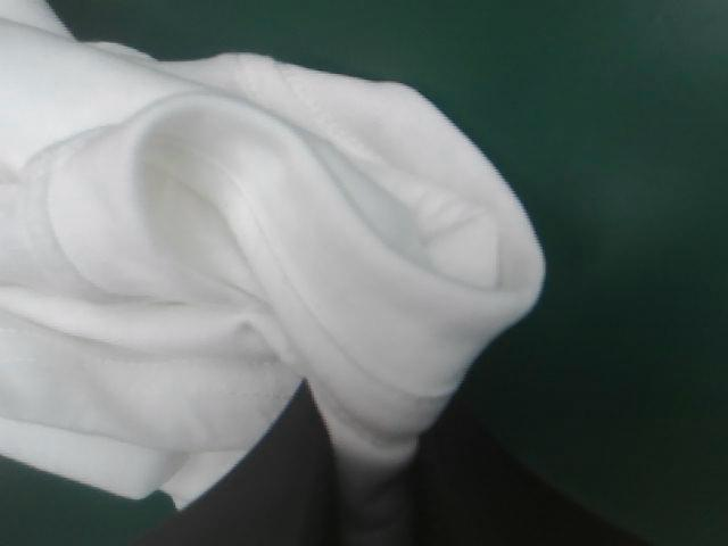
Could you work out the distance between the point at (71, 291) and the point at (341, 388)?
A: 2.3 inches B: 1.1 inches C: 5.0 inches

A

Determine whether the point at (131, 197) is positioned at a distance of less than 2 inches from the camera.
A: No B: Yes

A

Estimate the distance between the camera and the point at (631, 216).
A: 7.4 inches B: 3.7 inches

B

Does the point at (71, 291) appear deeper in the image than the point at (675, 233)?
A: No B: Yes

B

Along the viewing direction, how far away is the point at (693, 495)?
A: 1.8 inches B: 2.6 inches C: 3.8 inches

C

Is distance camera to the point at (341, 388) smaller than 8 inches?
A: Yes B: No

A

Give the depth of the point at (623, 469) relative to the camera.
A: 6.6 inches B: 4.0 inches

B

